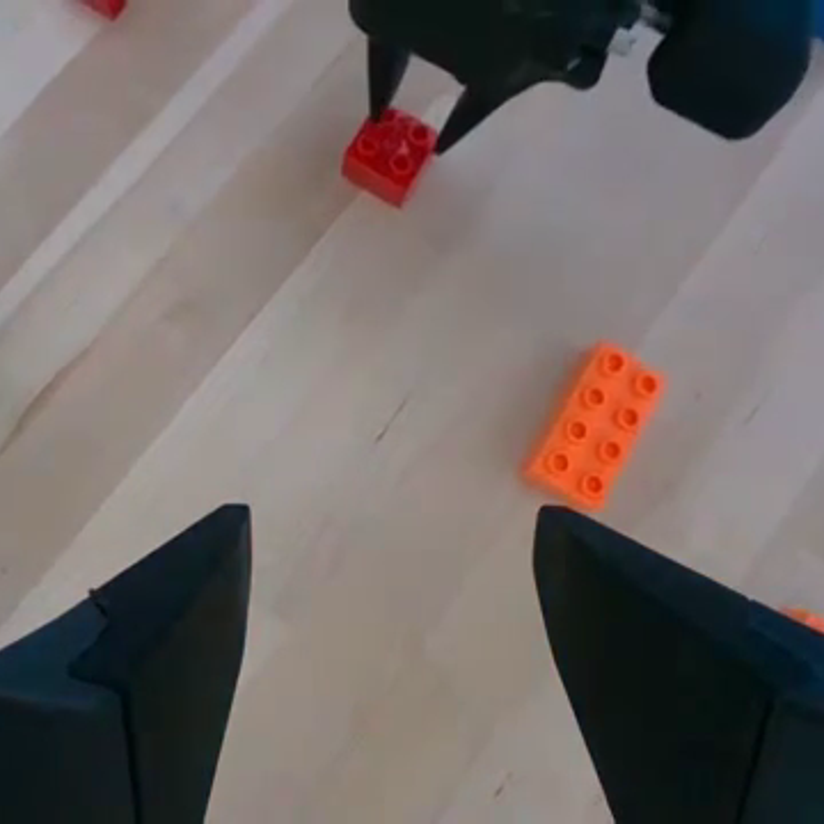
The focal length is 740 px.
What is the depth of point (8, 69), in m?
0.335
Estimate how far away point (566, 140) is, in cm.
34.3
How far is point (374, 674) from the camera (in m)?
0.305
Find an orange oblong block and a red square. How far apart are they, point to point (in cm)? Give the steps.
Orange oblong block: pixel (603, 413), depth ≈ 30.7 cm
Red square: pixel (390, 149), depth ≈ 32.0 cm
Difference in the image plane ≈ 14.3 cm
Depth difference = 32.0 - 30.7 = 1.3 cm
Total distance = √(difference in the image plane² + depth difference²) = √(14.3² + 1.3²) = 14.4 cm
